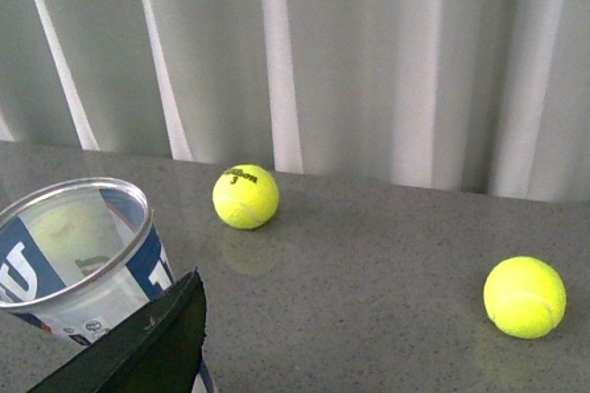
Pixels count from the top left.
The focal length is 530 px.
How far is the can from the end effector fingertips? Report lengths in meters.

About 0.219m

